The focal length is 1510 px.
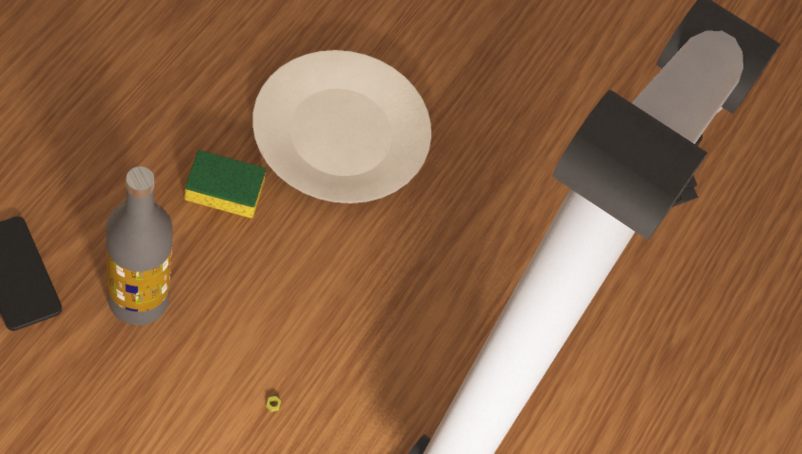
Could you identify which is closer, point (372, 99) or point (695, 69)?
point (695, 69)

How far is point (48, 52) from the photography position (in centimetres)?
205.0

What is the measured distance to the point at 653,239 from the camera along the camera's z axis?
6.760ft

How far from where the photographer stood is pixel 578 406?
1.92 meters

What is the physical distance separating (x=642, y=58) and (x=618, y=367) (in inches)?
19.73

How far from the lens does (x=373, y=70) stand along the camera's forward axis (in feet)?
6.89

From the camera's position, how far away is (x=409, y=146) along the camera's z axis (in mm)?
2055

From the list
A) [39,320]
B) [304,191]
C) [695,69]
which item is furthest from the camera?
[304,191]

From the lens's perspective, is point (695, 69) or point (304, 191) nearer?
point (695, 69)

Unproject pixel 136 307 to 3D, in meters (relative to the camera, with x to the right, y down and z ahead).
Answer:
(-0.322, 0.099, 1.836)

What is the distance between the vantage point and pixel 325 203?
2.01 m

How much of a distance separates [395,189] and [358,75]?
7.58 inches

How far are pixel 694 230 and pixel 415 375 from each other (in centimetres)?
46.1

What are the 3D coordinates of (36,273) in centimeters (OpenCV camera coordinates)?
(-45.6, 5.9, 188.3)

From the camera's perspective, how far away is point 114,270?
1.77 meters

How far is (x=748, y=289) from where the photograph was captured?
2.05m

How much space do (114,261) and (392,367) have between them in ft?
1.26

